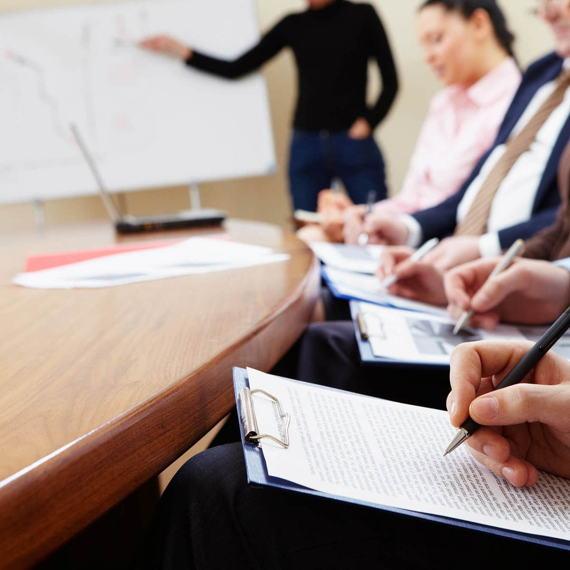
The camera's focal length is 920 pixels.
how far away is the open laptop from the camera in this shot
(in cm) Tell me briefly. Looks like 168.7 centimetres.
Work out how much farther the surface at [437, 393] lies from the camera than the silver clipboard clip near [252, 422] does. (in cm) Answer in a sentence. Depth difference is 27.3 centimetres.
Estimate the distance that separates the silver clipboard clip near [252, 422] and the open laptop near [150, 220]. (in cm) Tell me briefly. Roughly 97.9 centimetres in a straight line.
